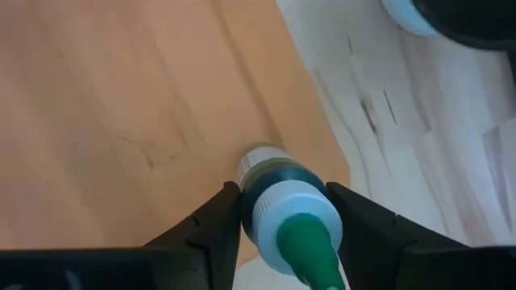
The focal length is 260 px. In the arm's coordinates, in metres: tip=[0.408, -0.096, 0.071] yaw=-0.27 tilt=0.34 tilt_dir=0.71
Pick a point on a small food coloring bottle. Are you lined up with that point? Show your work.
Small food coloring bottle: at (274, 189)
Where the gripper would land: (284, 191)
Offset right in the picture ≈ -0.009 m
Offset up in the picture ≈ 0.006 m
Picture right, in the arm's axes = (cos(yaw), sin(yaw)) = (cos(-0.27), sin(-0.27)) = (0.964, -0.267)
Picture up, in the arm's axes = (-sin(yaw), cos(yaw)) = (0.267, 0.964)
Move = offset right · picture right + offset up · picture up = -0.009 · (0.964, -0.267) + 0.006 · (0.267, 0.964) = (-0.007, 0.008) m
New position = tip + move = (0.408, -0.096) + (-0.007, 0.008) = (0.401, -0.088) m
Length of the move = √((-0.007)² + 0.008²) = 0.011 m
Lined up (within 0.02 m)? 0.011 < 0.02, so yes
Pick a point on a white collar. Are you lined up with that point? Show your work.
White collar: at (277, 211)
Where the gripper would land: (284, 191)
Offset right in the picture ≈ -0.010 m
Offset up in the picture ≈ 0.001 m
Picture right, in the arm's axes = (cos(yaw), sin(yaw)) = (cos(-0.27), sin(-0.27)) = (0.964, -0.267)
Picture up, in the arm's axes = (-sin(yaw), cos(yaw)) = (0.267, 0.964)
Move = offset right · picture right + offset up · picture up = -0.010 · (0.964, -0.267) + 0.001 · (0.267, 0.964) = (-0.009, 0.004) m
New position = tip + move = (0.408, -0.096) + (-0.009, 0.004) = (0.399, -0.092) m
Length of the move = √((-0.009)² + 0.004²) = 0.010 m
Lined up (within 0.02 m)? 0.010 < 0.02, so yes
